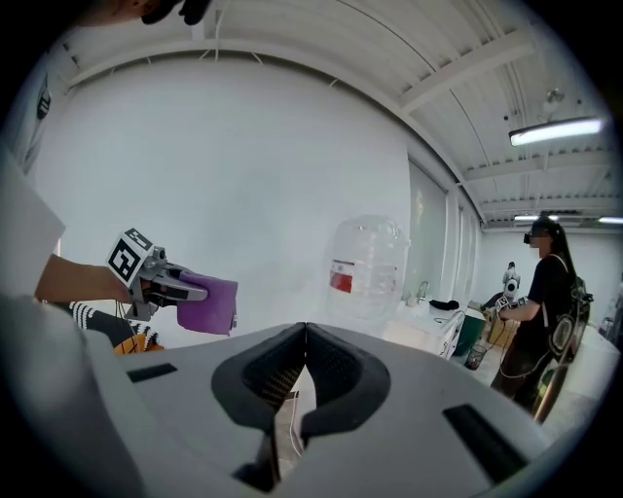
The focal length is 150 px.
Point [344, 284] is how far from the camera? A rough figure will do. It's about 47 cm away.
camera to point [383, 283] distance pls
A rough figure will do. Point [383, 283] sits about 44 cm away.
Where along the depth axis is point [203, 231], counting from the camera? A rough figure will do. 66 cm from the camera.
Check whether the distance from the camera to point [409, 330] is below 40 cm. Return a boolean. false
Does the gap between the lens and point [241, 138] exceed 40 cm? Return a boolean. true
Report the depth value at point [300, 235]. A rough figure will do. That's 85 cm.
